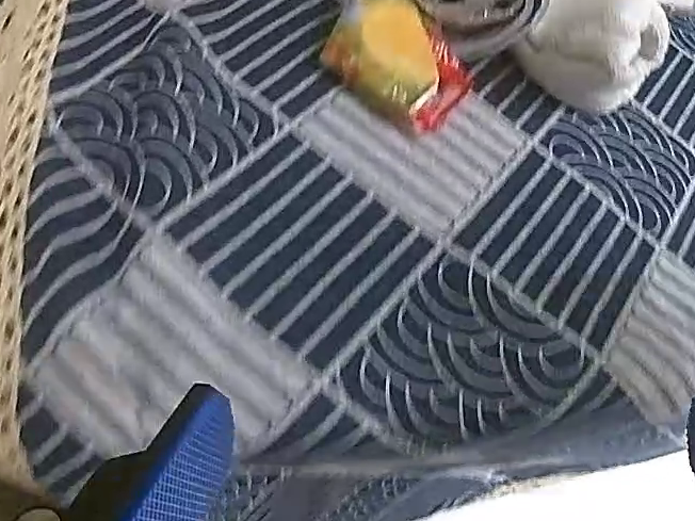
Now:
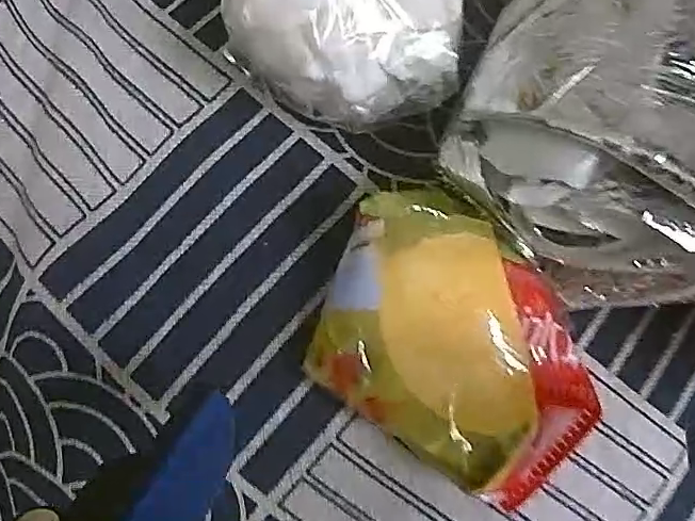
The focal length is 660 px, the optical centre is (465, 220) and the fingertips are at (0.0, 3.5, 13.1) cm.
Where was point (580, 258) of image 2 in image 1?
[457, 14]
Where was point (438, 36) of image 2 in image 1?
out of view
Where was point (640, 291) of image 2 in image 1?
[487, 36]
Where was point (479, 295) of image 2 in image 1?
[409, 24]
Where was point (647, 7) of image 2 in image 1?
out of view
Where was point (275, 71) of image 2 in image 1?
out of view
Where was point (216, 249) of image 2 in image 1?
[270, 18]
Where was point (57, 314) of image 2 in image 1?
[184, 29]
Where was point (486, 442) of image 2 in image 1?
[412, 89]
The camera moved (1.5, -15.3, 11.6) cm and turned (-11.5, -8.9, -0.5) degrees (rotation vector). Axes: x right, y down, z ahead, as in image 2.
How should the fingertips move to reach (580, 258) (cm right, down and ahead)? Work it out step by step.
In image 1: (457, 14)
Lens distortion: small
With the camera's turn undone = (457, 14) rotated by (11.5, 8.9, 0.5) degrees = (567, -147)
Parallax in y = -147 - 258 = -405 px
Pixels from centre = -147 - 220 = -367 px
Depth = (focal length * move down - pixels from centre * move ahead) / parallax = (660 * (-15.3) - (-367) * 11.6) / (-405) = (-10098 - (-4257.2)) / (-405) = -5840.8 / (-405) = 14.4 cm
Right of the camera = (x - centre x) * depth / focal length = (580 - 465) * 14.4 / 660 = 2.5 cm
Down from the camera = (y - centre y) * depth / focal length = (258 - 220) * 14.4 / 660 = 0.8 cm
Offset = (right, down, depth) - fingertips = (2.5, 0.8, 14.4) - (0.0, 3.5, 13.1) = (2.5, -2.7, 1.3) cm
Between the fingers? no
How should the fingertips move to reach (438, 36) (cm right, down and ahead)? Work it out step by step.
In image 1: out of view, so can't triangulate
Estimated depth: about 14.1 cm
Right of the camera = (x - centre x) * depth / focal length = (438 - 465) * 14.1 / 660 = -0.6 cm
Down from the camera = (y - centre y) * depth / focal length = (36 - 220) * 14.1 / 660 = -3.9 cm
Offset = (right, down, depth) - fingertips = (-0.6, -3.9, 14.1) - (0.0, 3.5, 13.1) = (-0.6, -7.4, 1.0) cm
Between the fingers? no
